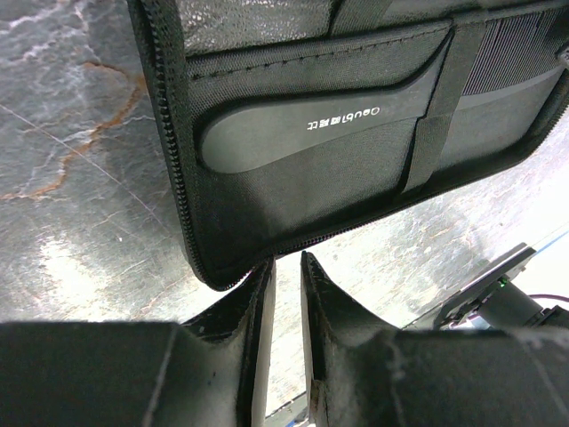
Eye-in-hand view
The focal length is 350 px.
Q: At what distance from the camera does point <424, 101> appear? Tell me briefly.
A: The estimated depth of point <424, 101> from the camera is 0.13 meters.
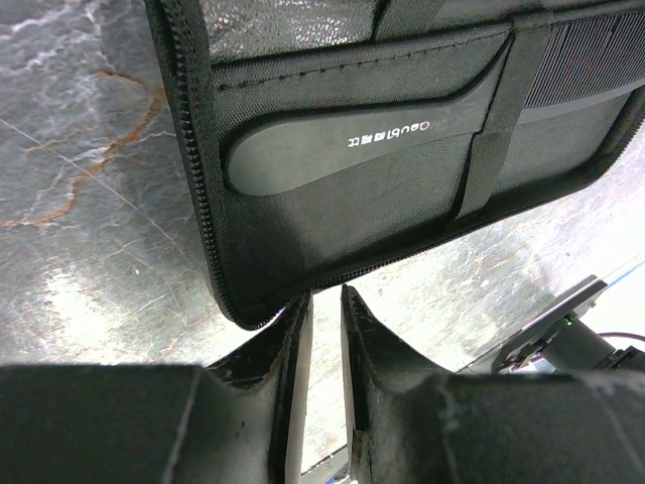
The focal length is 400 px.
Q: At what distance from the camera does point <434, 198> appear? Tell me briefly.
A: The estimated depth of point <434, 198> from the camera is 0.15 meters.
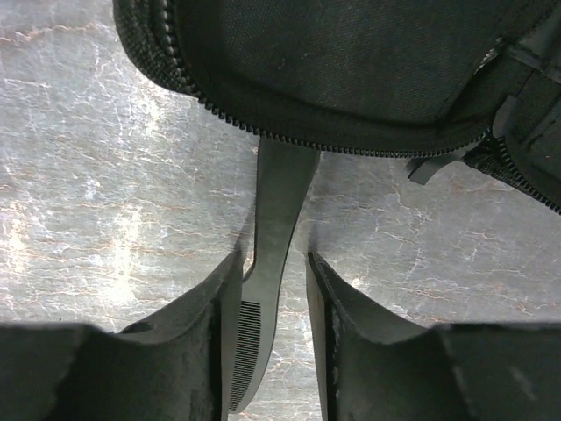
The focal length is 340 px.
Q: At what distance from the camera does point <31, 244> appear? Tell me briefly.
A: The estimated depth of point <31, 244> from the camera is 0.15 meters.
